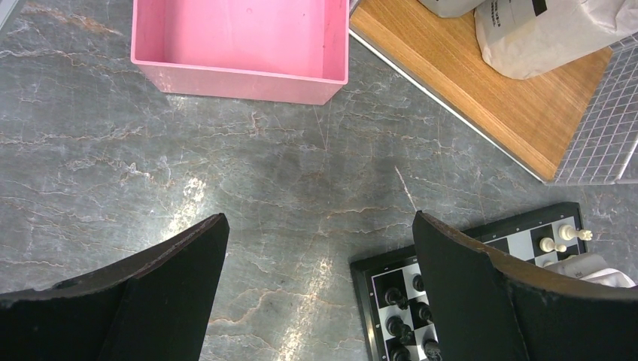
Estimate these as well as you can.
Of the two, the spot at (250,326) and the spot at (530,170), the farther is the spot at (530,170).
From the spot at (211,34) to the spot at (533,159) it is 363 mm.
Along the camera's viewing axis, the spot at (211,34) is 292 mm out.
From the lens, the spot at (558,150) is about 373 mm away.
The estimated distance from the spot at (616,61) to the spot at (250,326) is 514 mm.
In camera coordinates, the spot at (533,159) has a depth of 365 mm.
